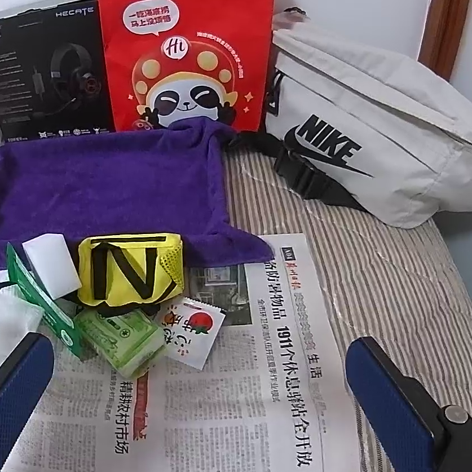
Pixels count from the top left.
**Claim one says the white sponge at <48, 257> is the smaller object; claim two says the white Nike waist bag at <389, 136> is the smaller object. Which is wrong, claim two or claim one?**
claim two

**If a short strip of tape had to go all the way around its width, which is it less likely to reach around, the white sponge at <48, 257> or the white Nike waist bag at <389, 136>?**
the white Nike waist bag

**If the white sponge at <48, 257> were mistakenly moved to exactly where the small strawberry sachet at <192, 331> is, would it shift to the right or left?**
right

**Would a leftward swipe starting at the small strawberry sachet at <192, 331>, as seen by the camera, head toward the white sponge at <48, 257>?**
yes

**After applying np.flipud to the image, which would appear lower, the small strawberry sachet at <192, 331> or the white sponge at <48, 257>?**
the white sponge

